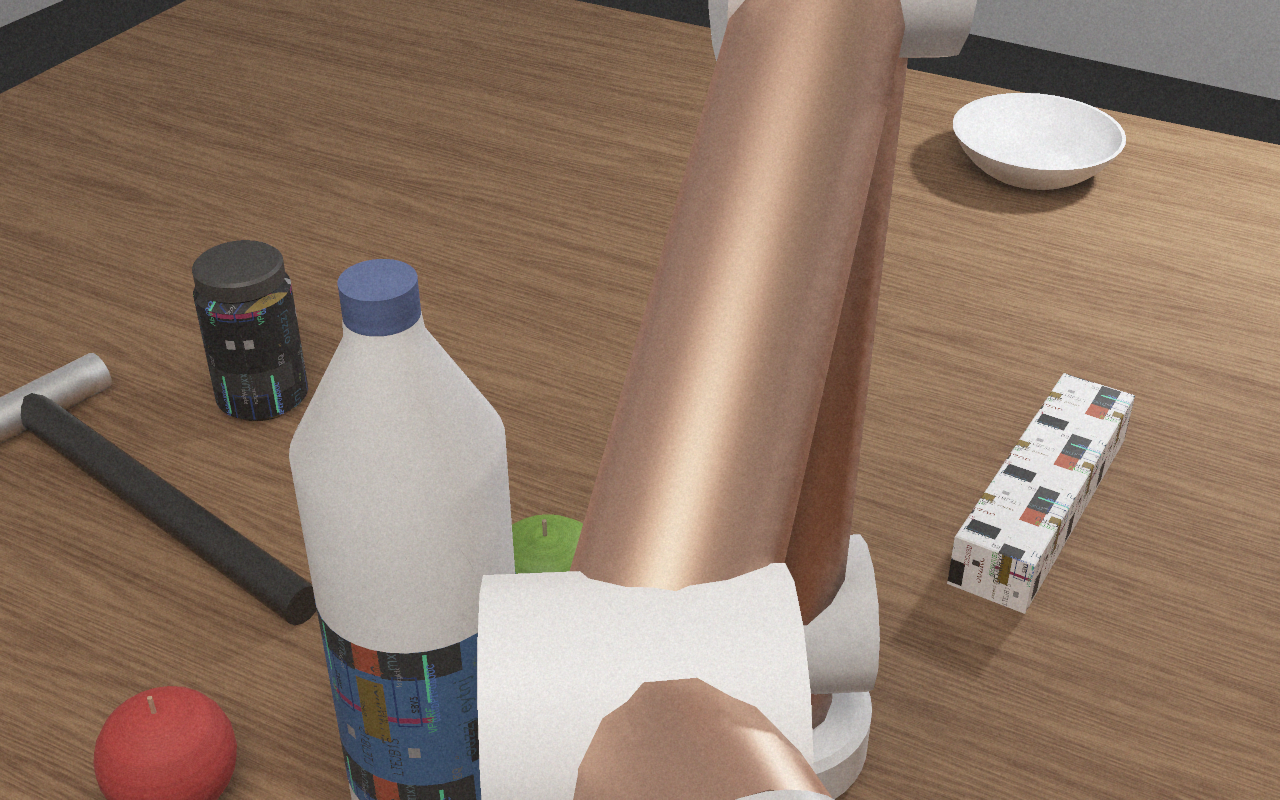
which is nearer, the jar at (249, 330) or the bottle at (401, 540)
bottle
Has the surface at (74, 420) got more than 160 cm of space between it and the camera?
no
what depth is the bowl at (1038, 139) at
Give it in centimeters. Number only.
131.6
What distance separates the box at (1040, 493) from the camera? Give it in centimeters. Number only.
88.8
